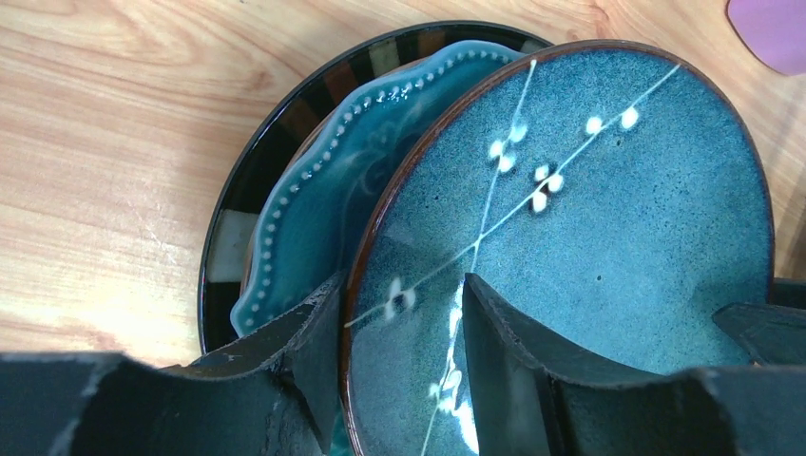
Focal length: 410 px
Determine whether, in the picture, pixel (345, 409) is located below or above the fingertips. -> below
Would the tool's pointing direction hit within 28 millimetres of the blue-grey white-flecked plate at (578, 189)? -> no
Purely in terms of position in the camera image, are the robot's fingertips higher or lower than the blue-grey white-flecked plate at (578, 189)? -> lower
